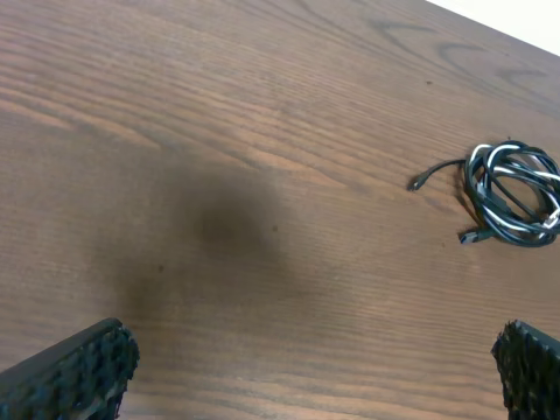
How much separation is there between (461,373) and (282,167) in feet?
0.726

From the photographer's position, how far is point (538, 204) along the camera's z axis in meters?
0.397

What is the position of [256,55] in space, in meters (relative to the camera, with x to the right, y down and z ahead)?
(-0.023, -0.152, 0.375)

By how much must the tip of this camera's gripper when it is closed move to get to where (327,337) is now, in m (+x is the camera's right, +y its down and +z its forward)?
(0.026, 0.058, 0.176)

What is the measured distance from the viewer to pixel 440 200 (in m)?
0.358

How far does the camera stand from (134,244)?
0.266 meters

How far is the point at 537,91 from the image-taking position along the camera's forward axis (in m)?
0.497

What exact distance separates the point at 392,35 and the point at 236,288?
0.368 metres

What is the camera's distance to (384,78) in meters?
0.415

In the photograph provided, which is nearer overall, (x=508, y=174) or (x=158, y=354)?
(x=158, y=354)

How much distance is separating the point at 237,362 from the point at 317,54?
31.3 centimetres

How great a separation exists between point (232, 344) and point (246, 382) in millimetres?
25

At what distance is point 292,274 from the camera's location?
0.937 feet

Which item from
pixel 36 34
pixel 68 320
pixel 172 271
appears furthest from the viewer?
pixel 36 34

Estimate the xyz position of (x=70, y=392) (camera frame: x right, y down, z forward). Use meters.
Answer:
(-0.041, 0.036, 0.079)

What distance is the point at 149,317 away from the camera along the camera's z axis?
248 mm

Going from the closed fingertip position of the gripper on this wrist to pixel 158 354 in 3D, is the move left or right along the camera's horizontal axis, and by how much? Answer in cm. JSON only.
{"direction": "left", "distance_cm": 8.3}

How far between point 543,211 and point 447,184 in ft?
0.421

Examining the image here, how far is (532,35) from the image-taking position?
0.540 meters

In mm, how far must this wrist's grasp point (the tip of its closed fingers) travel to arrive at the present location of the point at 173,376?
173

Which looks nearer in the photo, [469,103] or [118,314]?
[118,314]

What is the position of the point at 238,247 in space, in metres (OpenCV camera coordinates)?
(-0.030, 0.028, 0.284)

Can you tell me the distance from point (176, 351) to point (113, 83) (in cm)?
21.5

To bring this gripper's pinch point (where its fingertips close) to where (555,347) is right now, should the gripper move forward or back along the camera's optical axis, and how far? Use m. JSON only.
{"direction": "back", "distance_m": 0.021}

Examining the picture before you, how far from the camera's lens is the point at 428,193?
1.174 feet

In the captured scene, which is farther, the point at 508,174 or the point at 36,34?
the point at 508,174

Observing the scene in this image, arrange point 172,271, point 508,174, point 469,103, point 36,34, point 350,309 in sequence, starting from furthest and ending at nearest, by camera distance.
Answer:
point 469,103
point 508,174
point 36,34
point 350,309
point 172,271
